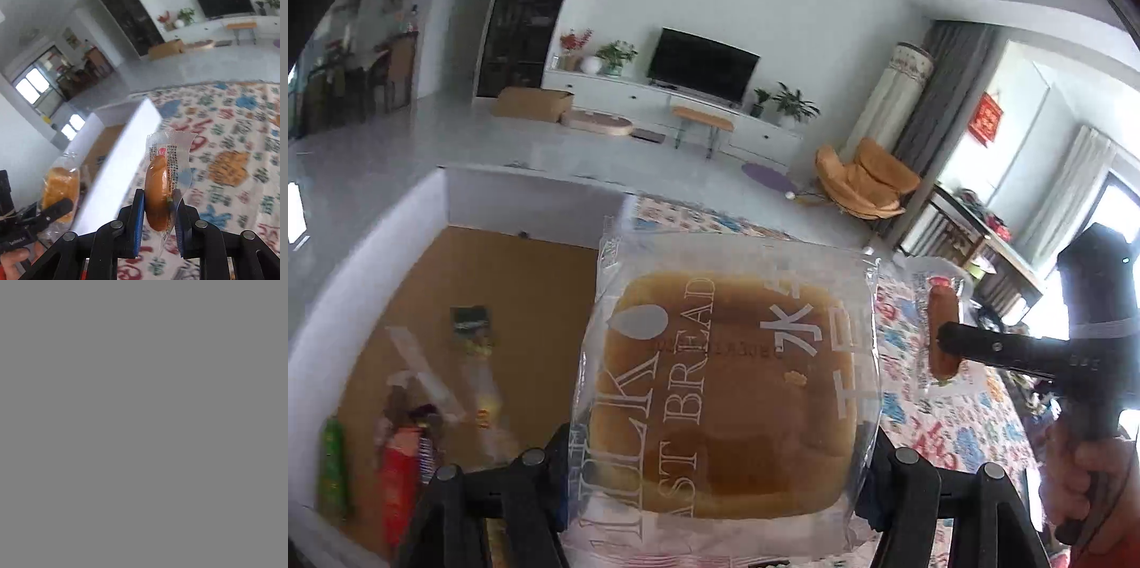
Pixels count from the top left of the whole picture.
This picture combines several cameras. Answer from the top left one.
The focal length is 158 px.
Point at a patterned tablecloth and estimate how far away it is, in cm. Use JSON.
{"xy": [273, 163], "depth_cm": 26.5}
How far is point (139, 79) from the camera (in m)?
2.451
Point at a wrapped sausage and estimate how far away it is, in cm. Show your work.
Position in the image: (158, 196)
Opposite edges: (144, 188), (184, 192)
Size in the image = √((184 - 144)² + (192 - 188)²) = 40 px
Physical size ≈ 2.8 cm
Distance from the camera = focal length · physical size / size in the image = 158 · 2.8 / 40 = 11.1 cm
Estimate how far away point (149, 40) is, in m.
2.694
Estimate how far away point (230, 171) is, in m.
0.310
